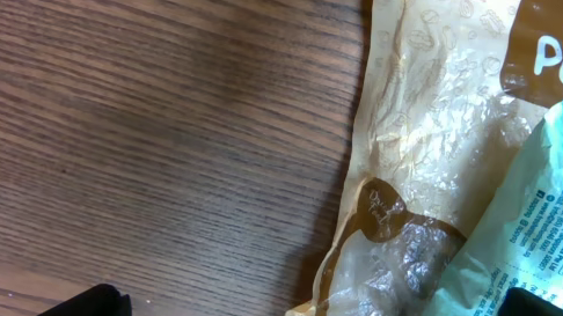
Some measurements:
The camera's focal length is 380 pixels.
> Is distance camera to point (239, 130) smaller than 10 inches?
yes
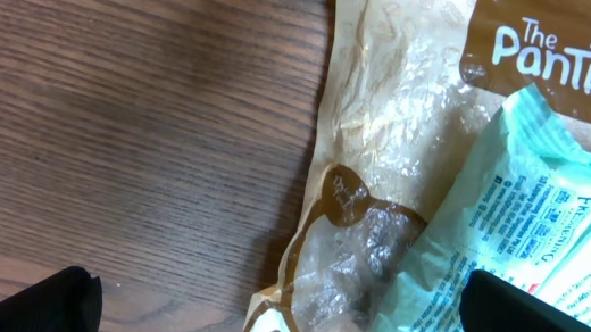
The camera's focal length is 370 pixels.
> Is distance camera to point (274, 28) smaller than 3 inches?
no
